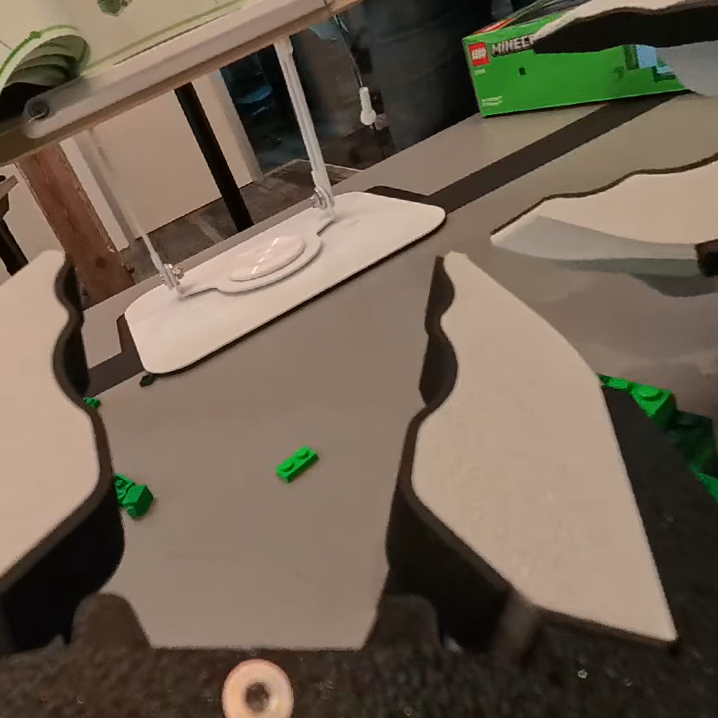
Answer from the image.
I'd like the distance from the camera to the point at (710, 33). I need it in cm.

18.8 centimeters

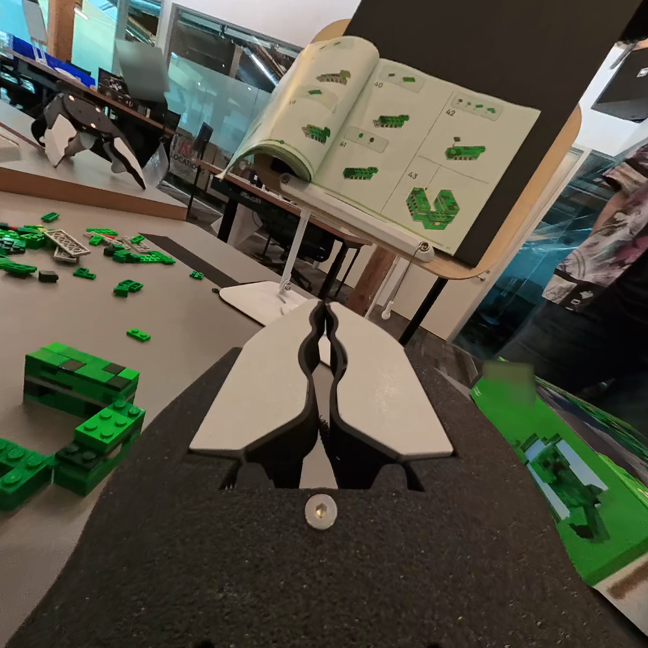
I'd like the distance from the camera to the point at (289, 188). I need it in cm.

33.9 centimeters

